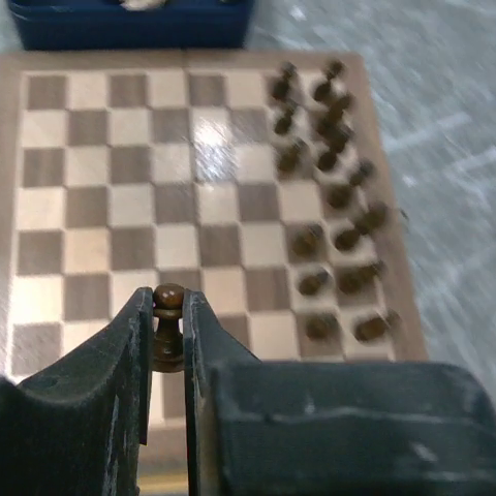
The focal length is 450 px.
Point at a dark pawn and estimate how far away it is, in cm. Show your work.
Pixel: (313, 281)
Edges: (299, 292), (328, 273)
Apparent size = √((328 - 299)² + (292 - 273)²) = 35 px
True size ≈ 2.2 cm
Distance from the camera = focal length × true size / apparent size = 450 × 2.2 / 35 = 28.3 cm
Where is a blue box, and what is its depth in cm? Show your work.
Pixel: (60, 25)
Edges: (16, 25), (247, 25)
Apparent size = 247 - 16 = 231 px
True size ≈ 16.9 cm
Distance from the camera = focal length × true size / apparent size = 450 × 16.9 / 231 = 32.9 cm
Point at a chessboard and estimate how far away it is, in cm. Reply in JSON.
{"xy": [188, 171], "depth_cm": 31.5}
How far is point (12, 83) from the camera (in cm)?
32.8
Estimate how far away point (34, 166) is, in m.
0.309
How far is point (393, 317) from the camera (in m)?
0.278
